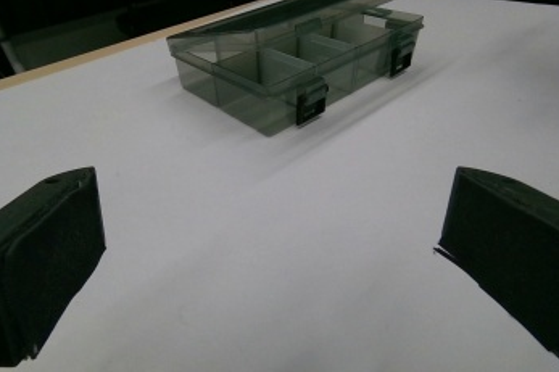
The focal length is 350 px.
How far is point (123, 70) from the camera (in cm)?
38.4
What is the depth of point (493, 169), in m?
0.216
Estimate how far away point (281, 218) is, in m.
0.199
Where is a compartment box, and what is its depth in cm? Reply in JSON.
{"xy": [274, 62], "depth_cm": 28.5}
